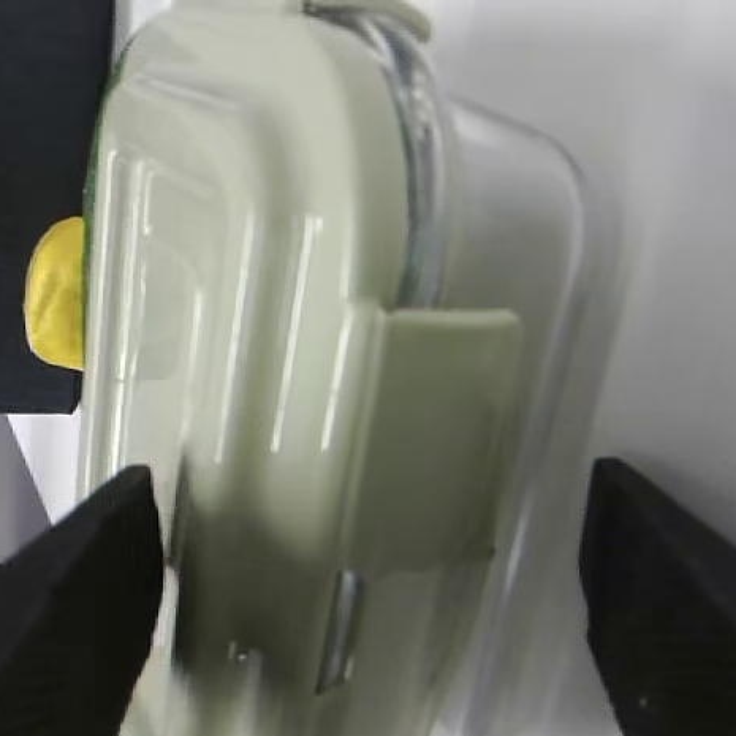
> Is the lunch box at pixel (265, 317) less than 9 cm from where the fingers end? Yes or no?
yes
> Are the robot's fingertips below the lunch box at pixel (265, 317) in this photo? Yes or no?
yes
